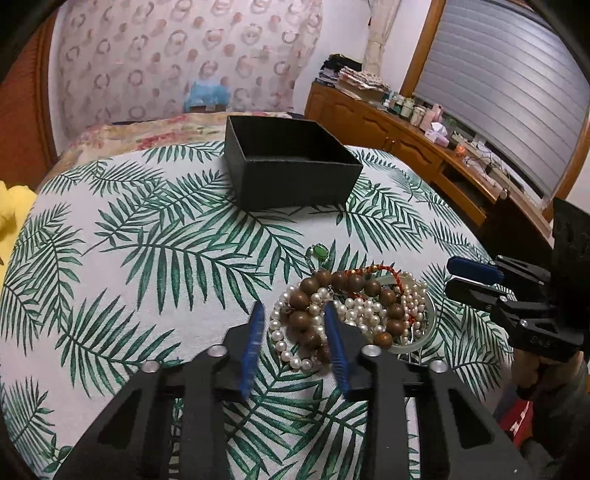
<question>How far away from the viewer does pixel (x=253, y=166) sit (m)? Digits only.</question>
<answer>0.179</answer>
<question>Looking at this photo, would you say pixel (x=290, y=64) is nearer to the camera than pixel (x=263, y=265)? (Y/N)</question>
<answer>N.</answer>
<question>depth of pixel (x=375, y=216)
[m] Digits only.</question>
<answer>0.268</answer>
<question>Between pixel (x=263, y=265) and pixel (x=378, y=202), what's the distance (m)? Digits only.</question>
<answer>0.197</answer>
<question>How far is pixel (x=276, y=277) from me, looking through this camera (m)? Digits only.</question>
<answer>0.178</answer>
